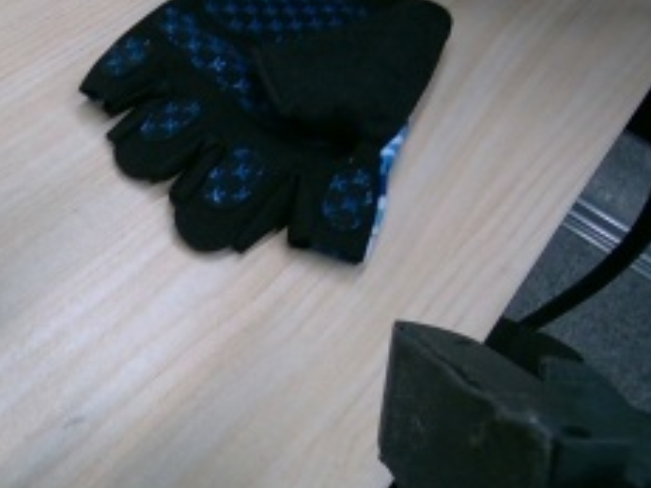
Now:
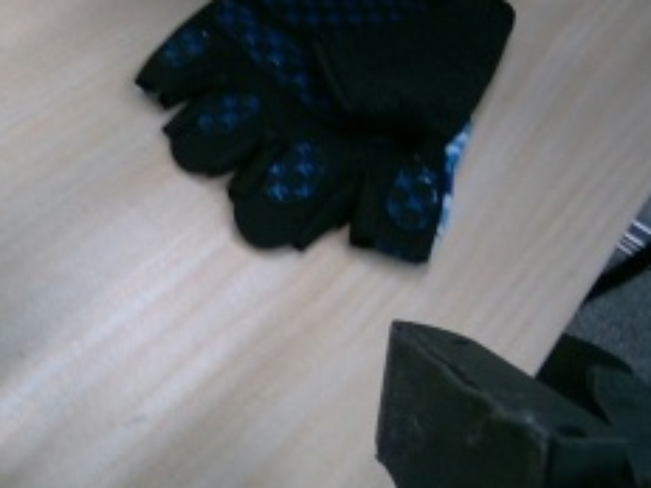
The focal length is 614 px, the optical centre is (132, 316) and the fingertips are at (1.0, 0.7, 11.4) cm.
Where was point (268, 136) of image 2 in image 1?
[209, 141]
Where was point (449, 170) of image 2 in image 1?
[383, 172]
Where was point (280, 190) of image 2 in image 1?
[218, 194]
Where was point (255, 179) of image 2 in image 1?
[195, 183]
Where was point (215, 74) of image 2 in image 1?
[157, 82]
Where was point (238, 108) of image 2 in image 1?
[179, 114]
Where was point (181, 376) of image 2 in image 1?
[120, 378]
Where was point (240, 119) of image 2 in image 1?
[182, 125]
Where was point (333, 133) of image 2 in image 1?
[272, 138]
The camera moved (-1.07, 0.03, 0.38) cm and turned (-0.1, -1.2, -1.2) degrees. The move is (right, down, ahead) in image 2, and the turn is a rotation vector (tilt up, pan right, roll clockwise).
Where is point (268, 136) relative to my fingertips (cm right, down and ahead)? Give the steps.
Match in image 1: (209, 141)
Lens distortion: small
Without the rotation = (209, 141) rotated by (0.1, 1.2, 1.2) degrees = (226, 141)
Shift in x = 226 - 268 = -42 px
Pixels from centre = 226 - 132 = 94 px
Depth = (focal length * move right - pixels from centre * move ahead) / shift = (614 * (-1.07) - 94 * 0.38) / (-42) = (-656.98 - 35.72) / (-42) = -692.7 / (-42) = 16.5 cm
Right of the camera = (x - centre x) * depth / focal length = (268 - 132) * 16.5 / 614 = 3.7 cm
Down from the camera = (y - centre y) * depth / focal length = (136 - 316) * 16.5 / 614 = -4.8 cm
Offset = (right, down, depth) - fingertips = (3.7, -4.8, 16.5) - (1.0, 0.7, 11.4) = (2.7, -5.5, 5.1) cm
If I closed now, would that point be between the fingertips? no
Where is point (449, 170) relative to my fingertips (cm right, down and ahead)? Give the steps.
Match in image 1: (383, 172)
Lens distortion: small
Without the rotation = (383, 172) rotated by (0.1, 1.2, 1.2) degrees = (401, 175)
Shift in x = 401 - 449 = -48 px
Pixels from centre = 401 - 132 = 269 px
Depth = (focal length * move right - pixels from centre * move ahead) / shift = (614 * (-1.07) - 269 * 0.38) / (-48) = (-656.98 - 102.22) / (-48) = -759.2 / (-48) = 15.8 cm
Right of the camera = (x - centre x) * depth / focal length = (449 - 132) * 15.8 / 614 = 8.2 cm
Down from the camera = (y - centre y) * depth / focal length = (170 - 316) * 15.8 / 614 = -3.8 cm
Offset = (right, down, depth) - fingertips = (8.2, -3.8, 15.8) - (1.0, 0.7, 11.4) = (7.2, -4.5, 4.4) cm
If I closed now, would that point be between the fingertips? no
